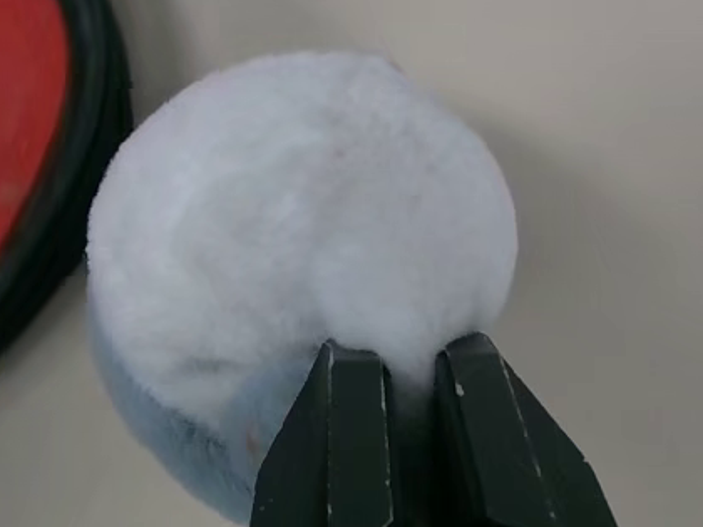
Looking through the camera, the white fluffy ball at (293, 209) is about 0.089m away.
In this image, the depth of point (29, 87) is roughly 0.172m.
The z-distance from the camera to point (208, 286) is 0.091m.
The distance between the lens and point (62, 144) is 0.164m.
